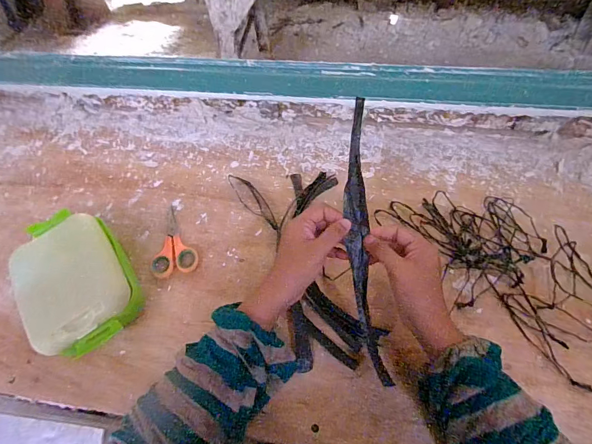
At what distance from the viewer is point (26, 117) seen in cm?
68.3

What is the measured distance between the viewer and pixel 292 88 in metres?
0.625

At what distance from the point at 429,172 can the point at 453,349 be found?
0.299 meters

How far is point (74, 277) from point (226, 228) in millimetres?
197

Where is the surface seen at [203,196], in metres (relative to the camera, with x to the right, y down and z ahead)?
(-0.143, -0.039, 0.560)

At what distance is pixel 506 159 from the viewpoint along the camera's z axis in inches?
22.07

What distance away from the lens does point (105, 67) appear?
2.198 ft

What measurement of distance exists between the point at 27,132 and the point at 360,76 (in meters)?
0.608

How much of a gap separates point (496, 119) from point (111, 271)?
1.959ft

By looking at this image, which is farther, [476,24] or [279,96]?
[476,24]

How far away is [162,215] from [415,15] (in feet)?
7.278

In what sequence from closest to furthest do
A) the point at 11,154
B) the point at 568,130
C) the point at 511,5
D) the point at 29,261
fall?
the point at 29,261
the point at 568,130
the point at 11,154
the point at 511,5

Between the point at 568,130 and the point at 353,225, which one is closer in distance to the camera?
the point at 353,225

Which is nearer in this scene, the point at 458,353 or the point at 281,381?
the point at 458,353

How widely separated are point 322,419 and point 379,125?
453 millimetres

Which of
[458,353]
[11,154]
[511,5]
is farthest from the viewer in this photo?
[511,5]

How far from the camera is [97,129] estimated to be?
2.156 feet

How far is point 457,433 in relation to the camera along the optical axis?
0.344 meters

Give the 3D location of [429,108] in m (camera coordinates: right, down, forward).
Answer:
(0.207, -0.177, 0.562)

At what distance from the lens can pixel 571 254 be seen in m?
0.471

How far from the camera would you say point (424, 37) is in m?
2.187

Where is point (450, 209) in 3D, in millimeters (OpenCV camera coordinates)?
(218, -18, 513)

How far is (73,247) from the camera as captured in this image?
1.457ft
